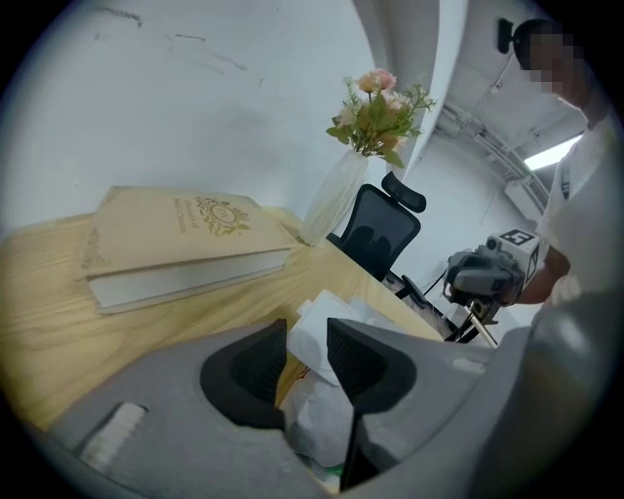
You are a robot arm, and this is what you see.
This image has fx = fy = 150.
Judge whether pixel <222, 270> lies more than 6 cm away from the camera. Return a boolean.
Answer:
True
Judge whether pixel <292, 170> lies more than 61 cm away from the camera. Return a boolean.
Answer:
False
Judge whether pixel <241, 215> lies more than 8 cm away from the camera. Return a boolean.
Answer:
True
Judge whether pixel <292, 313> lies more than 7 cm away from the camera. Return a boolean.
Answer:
True
